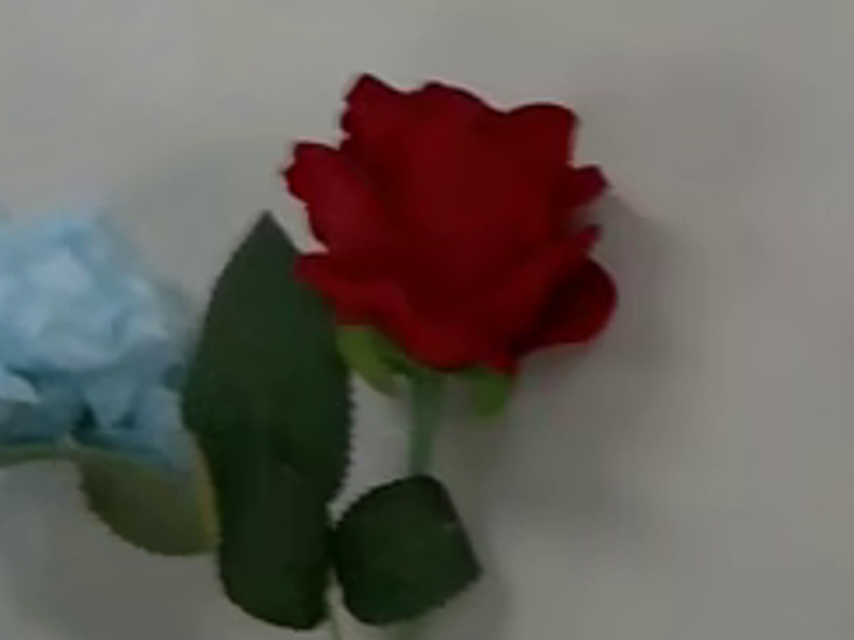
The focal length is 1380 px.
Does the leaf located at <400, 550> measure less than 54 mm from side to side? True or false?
True
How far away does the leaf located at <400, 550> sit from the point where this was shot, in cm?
About 32.2 cm from the camera.
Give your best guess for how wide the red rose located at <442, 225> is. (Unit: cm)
The red rose located at <442, 225>: about 6.6 cm.
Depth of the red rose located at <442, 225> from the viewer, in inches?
12.0 in or so.
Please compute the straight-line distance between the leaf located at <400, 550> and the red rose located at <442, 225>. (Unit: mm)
Approximately 79 mm.
